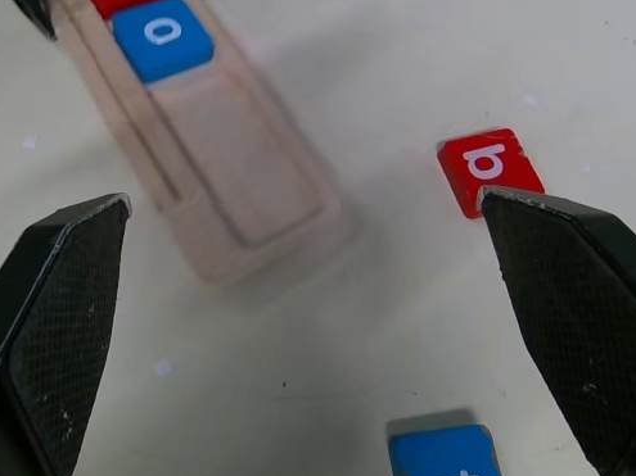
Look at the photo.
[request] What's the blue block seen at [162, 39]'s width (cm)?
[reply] Around 3.4 centimeters across.
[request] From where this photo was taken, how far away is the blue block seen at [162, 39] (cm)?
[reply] Roughly 20.6 centimeters from the viewpoint.
